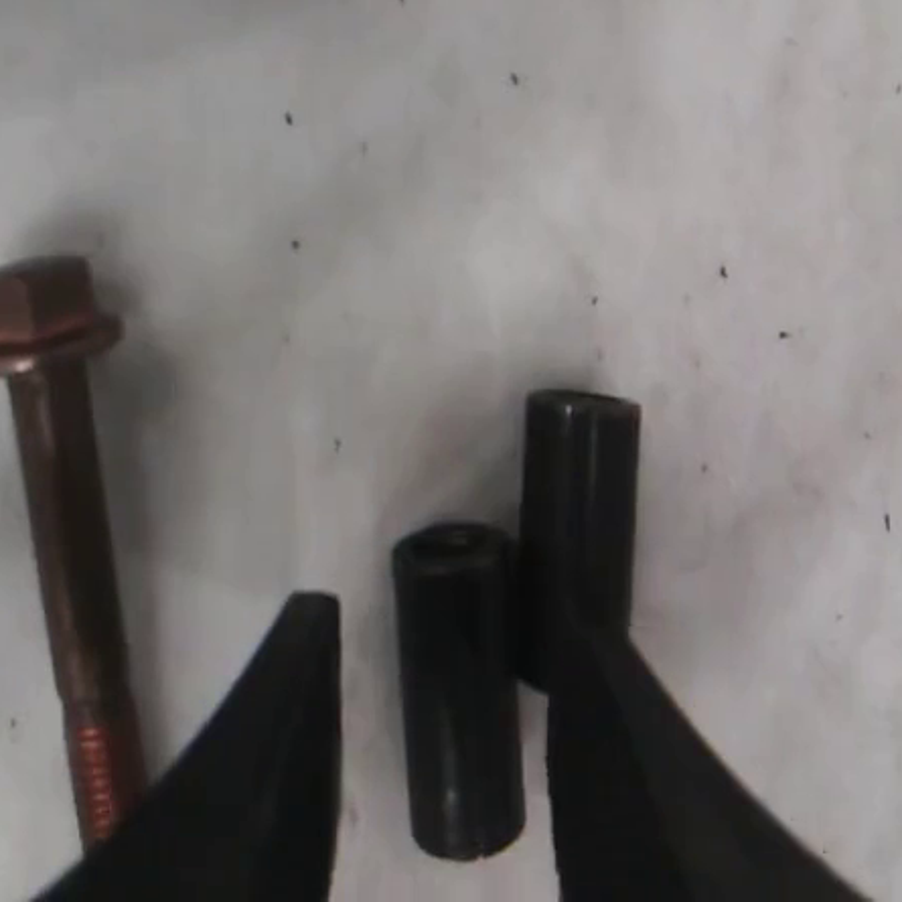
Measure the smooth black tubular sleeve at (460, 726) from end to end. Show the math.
Physical size ≈ 4.5 cm
Opposite edges: (451, 523), (466, 859)
Size in the image = √((466 − 451)² + (859 − 523)²) = 336 px
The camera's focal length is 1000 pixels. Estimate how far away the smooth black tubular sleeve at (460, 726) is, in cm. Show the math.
Distance from the camera = focal length × physical size / size in the image = 1000 × 4.5 / 336 = 13.4 cm
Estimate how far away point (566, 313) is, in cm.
14.3
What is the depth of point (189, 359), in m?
0.133
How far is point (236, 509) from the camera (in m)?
0.139
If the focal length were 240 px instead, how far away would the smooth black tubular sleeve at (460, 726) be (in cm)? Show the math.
Distance from the camera = focal length × physical size / size in the image = 240 × 4.5 / 336 = 3.2 cm
